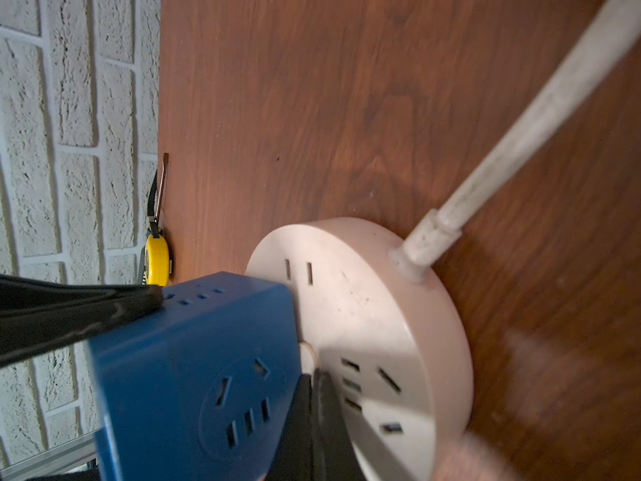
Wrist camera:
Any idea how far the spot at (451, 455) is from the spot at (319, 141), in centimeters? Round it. 13cm
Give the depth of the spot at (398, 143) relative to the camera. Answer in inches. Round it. 4in
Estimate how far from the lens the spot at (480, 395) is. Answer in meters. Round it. 0.09m
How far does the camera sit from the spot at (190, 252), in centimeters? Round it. 29cm
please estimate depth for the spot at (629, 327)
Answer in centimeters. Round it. 6cm
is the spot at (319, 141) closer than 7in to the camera yes
